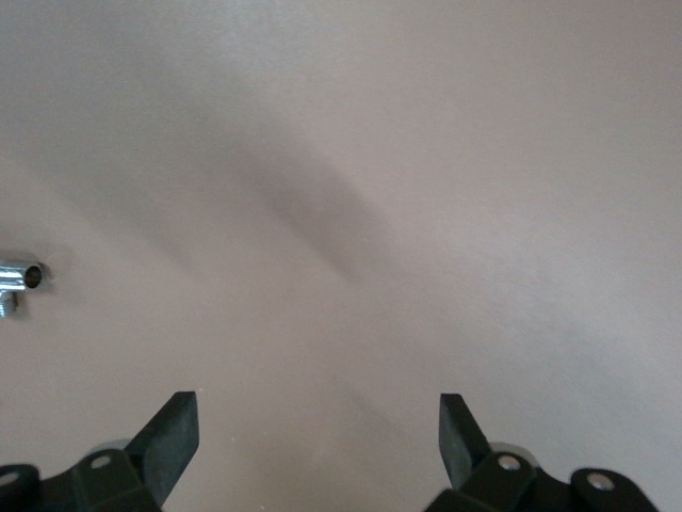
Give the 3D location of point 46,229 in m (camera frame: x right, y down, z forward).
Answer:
(-0.190, -0.020, 0.260)

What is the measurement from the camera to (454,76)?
8.80 inches

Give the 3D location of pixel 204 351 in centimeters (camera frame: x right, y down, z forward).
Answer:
(-9.3, 6.0, 27.3)

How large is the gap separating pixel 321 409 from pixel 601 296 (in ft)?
0.62

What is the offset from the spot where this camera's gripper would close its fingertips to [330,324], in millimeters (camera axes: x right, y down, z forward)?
(2, -22, 98)

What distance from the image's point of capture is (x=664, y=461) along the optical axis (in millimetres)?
268

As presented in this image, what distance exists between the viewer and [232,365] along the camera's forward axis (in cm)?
27.4

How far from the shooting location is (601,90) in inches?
8.66

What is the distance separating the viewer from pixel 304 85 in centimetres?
23.0

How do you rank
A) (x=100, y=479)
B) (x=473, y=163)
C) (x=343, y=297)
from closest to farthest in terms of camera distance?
1. (x=100, y=479)
2. (x=473, y=163)
3. (x=343, y=297)

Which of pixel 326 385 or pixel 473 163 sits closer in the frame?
pixel 473 163

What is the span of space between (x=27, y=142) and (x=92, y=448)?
0.703 ft

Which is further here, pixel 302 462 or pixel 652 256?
pixel 302 462

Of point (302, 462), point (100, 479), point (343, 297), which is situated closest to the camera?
point (100, 479)

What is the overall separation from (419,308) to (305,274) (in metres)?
0.07

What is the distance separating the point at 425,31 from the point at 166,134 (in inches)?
6.19

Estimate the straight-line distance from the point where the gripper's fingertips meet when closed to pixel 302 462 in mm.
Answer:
148

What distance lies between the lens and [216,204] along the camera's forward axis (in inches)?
9.81

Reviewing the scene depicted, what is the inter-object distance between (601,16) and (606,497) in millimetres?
228

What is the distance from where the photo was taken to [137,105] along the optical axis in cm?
23.9

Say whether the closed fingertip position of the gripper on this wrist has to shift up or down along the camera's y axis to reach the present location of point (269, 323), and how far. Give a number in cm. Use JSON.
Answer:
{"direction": "up", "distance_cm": 2.2}

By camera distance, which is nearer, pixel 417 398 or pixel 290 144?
pixel 290 144

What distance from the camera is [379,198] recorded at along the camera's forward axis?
0.24 m

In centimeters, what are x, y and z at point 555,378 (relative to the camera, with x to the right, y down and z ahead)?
(13.4, 7.5, 26.0)

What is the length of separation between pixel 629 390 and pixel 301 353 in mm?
210

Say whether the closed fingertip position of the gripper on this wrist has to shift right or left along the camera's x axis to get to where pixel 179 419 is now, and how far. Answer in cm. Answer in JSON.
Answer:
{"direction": "left", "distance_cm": 4.4}

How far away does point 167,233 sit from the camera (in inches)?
10.06
